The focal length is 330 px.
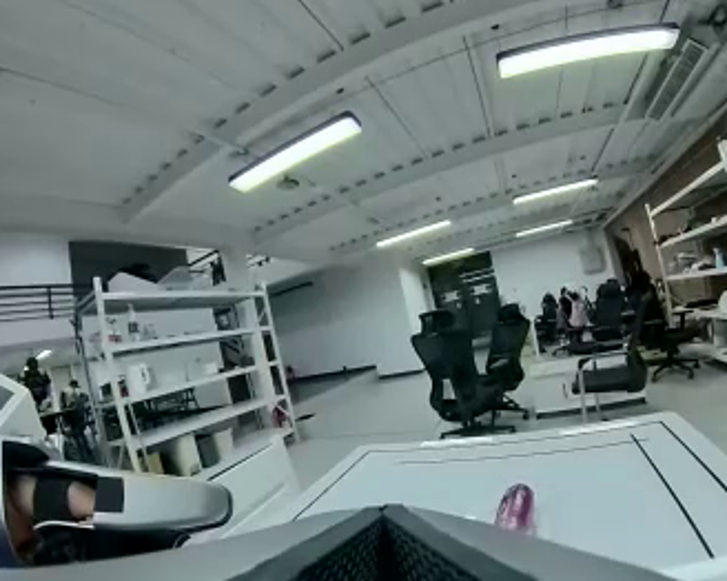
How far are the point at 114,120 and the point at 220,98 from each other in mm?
764

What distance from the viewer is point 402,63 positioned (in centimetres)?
219.6

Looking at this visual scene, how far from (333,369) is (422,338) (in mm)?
3537

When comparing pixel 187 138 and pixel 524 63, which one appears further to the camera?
pixel 187 138

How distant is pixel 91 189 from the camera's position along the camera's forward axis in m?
2.602

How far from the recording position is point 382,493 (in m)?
0.551

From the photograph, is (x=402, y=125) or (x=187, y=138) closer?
(x=187, y=138)

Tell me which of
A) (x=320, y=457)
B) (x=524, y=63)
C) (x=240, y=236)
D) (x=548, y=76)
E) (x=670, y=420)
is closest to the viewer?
(x=670, y=420)

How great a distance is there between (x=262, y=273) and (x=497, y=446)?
5.831 m

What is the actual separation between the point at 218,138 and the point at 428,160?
2231 millimetres

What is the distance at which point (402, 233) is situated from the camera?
5056mm

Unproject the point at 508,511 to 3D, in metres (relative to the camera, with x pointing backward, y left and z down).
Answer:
(-0.326, -0.174, 0.262)

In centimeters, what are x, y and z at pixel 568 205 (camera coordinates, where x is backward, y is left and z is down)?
(-458.6, -304.8, -138.6)

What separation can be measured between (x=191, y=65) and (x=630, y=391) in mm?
3306

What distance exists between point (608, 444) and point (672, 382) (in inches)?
119.47

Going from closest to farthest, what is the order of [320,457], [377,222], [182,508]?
[182,508], [320,457], [377,222]

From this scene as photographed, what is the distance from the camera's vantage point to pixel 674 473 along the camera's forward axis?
0.324 meters

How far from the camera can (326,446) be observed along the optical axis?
10.744 ft

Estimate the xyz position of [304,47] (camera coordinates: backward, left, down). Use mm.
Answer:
(-1901, 371, -1497)

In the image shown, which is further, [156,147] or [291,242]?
[291,242]

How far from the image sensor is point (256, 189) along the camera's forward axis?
3607 millimetres

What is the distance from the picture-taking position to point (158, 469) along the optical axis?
2.149 meters

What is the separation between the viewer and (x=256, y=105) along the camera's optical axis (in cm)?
222.5
